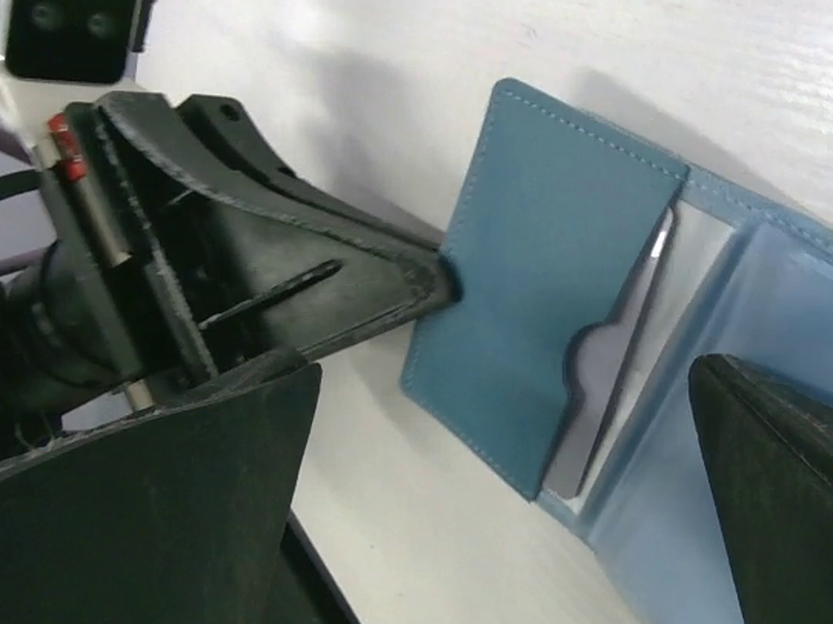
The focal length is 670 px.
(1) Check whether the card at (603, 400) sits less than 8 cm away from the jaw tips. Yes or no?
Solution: yes
